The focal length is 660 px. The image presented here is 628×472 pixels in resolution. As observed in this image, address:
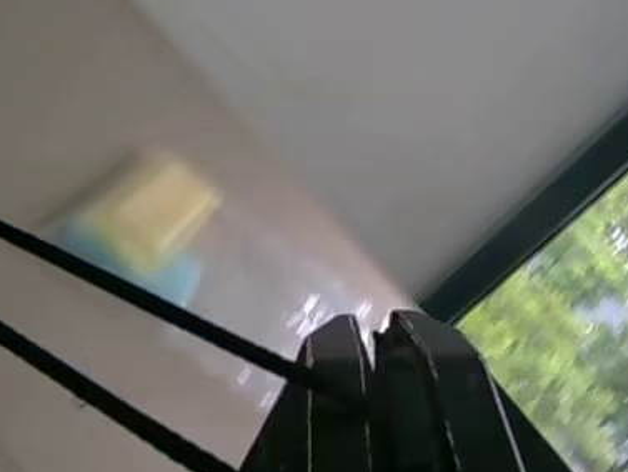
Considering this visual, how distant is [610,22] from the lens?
0.90 m

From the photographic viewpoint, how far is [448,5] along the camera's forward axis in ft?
2.78

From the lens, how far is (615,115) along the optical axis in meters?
1.03

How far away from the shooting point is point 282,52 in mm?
846

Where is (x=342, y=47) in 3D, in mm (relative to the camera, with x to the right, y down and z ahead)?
(36, -241, 855)

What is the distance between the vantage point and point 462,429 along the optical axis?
65 millimetres

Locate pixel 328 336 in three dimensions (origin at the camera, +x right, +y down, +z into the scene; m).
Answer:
(0.002, 0.014, 0.092)

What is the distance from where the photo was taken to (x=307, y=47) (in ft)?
2.79

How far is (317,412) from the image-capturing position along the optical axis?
2.82 inches

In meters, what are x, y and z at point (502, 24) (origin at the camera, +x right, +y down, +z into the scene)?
(0.245, -0.275, 0.871)

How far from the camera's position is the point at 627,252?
3.711 feet

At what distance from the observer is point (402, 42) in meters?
0.86
